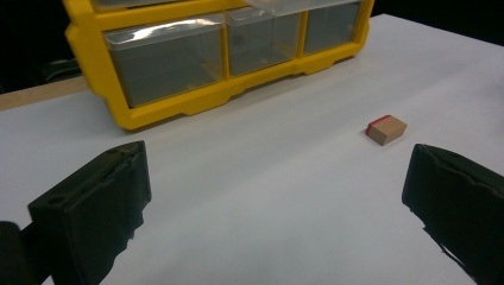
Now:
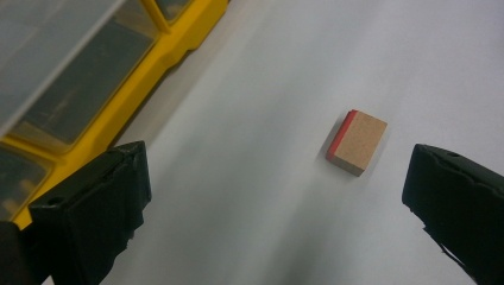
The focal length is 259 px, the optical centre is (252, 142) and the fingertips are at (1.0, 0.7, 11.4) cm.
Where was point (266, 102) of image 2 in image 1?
[338, 104]
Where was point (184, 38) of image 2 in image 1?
[307, 64]
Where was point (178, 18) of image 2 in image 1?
[309, 55]
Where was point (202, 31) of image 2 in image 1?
[315, 68]
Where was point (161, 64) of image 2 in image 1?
[289, 69]
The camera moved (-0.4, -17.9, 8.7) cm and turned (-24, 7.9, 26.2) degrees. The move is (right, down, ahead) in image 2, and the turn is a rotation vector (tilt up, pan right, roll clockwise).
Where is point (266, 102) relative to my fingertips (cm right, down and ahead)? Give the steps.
Same point in image 1: (338, 104)
Lens distortion: small
Corrected for the turn = (338, 104) rotated by (24, -7.9, -26.2) degrees = (257, -49)
Disparity in y = -49 - 102 = -151 px
Pixels from centre = -49 - 142 = -191 px
Depth = (focal length * move down - pixels from centre * move ahead) / disparity = (259 * (-17.9) - (-191) * 8.7) / (-151) = (-4636.1 - (-1661.7)) / (-151) = -2974.4 / (-151) = 19.7 cm
Right of the camera = (x - centre x) * depth / focal length = (266 - 252) * 19.7 / 259 = 1.1 cm
Down from the camera = (y - centre y) * depth / focal length = (102 - 142) * 19.7 / 259 = -3.0 cm
From the fingertips = (right, down, depth) - fingertips = (1.1, -3.0, 19.7) - (1.0, 0.7, 11.4) = (0.1, -3.7, 8.3) cm
Would closing now pinch that exact spot? no
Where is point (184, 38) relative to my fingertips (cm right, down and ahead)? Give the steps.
Same point in image 1: (307, 64)
Lens distortion: small
Corrected for the turn = (307, 64) rotated by (24, -7.9, -26.2) degrees = (202, -89)
Disparity in y = -89 - 38 = -127 px
Pixels from centre = -89 - 142 = -231 px
Depth = (focal length * move down - pixels from centre * move ahead) / disparity = (259 * (-17.9) - (-231) * 8.7) / (-127) = (-4636.1 - (-2009.7)) / (-127) = -2626.4 / (-127) = 20.7 cm
Right of the camera = (x - centre x) * depth / focal length = (184 - 252) * 20.7 / 259 = -5.4 cm
Down from the camera = (y - centre y) * depth / focal length = (38 - 142) * 20.7 / 259 = -8.3 cm
From the fingertips = (right, down, depth) - fingertips = (-5.4, -8.3, 20.7) - (1.0, 0.7, 11.4) = (-6.4, -9.0, 9.3) cm
Would closing now pinch that exact spot? no
